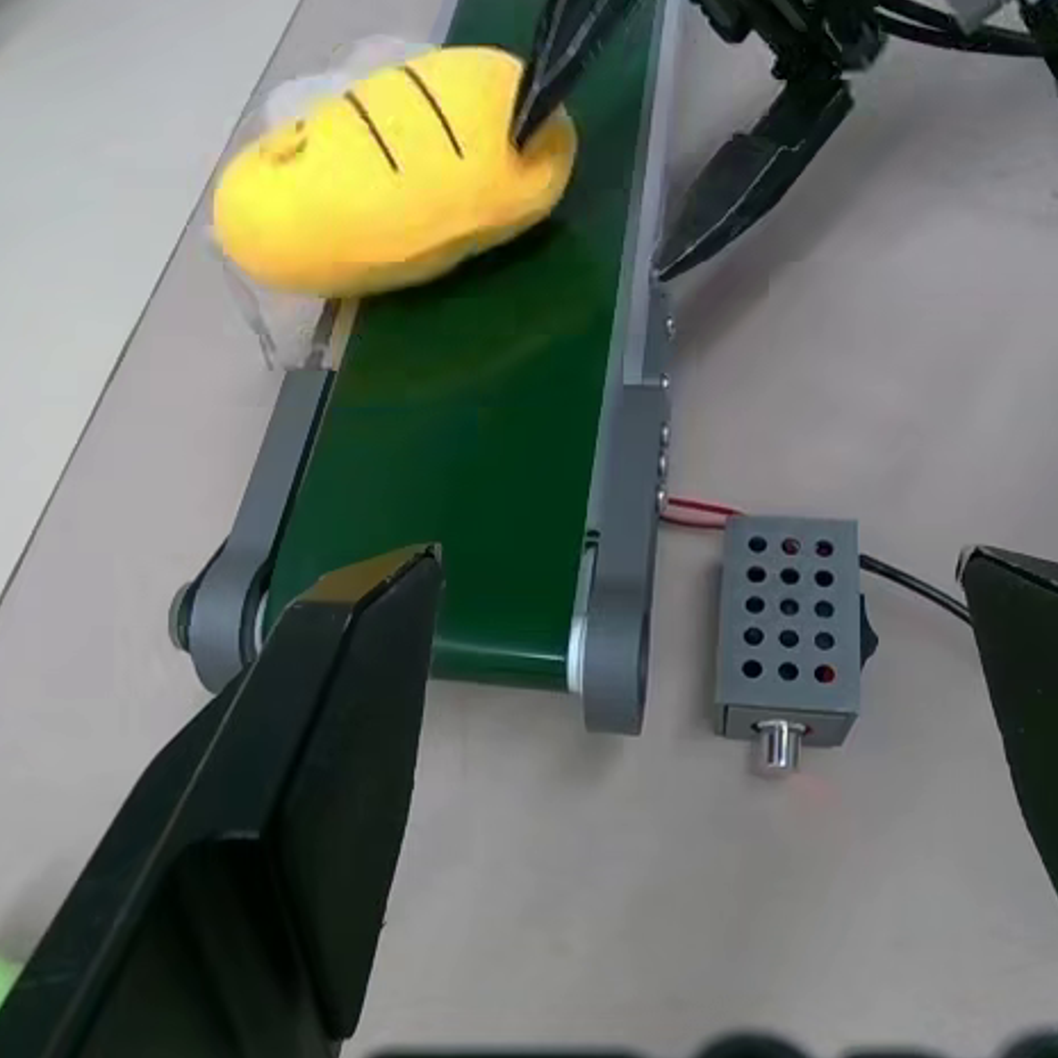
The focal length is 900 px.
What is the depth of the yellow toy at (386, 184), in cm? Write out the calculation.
Actual size ≈ 8.4 cm
Edges: (235, 263), (508, 122)
Size in the image = √((508 − 235)² + (263 − 122)²) = 307 px
Distance from the camera = focal length × actual size ÷ size in the image = 900 × 8.4 ÷ 307 = 24.6 cm
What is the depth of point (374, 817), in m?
0.08
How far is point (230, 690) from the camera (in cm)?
7.3
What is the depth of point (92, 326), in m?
0.37
